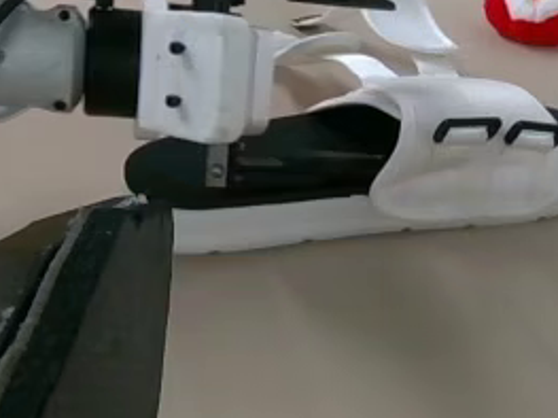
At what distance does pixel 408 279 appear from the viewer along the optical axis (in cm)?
38.1

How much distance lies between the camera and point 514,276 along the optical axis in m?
0.384

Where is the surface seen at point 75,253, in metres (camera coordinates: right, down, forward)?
(-0.018, 0.004, 0.077)

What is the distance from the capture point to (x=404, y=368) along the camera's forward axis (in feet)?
1.112

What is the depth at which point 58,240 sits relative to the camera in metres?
0.080

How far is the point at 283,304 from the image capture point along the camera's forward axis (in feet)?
1.208

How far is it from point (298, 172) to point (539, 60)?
0.290 metres

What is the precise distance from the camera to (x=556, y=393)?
0.327 meters

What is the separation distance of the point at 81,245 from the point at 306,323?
11.23 inches

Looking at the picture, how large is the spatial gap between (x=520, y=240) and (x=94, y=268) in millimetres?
357

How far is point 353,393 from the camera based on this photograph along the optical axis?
1.079 ft

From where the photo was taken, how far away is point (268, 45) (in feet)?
1.062

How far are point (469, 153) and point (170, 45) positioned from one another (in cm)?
15.0

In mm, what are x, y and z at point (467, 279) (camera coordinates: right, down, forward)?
(88, 32, 382)

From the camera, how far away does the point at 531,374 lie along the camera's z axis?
33.6 cm

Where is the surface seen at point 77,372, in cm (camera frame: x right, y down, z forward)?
(-1.6, 1.3, 7.0)
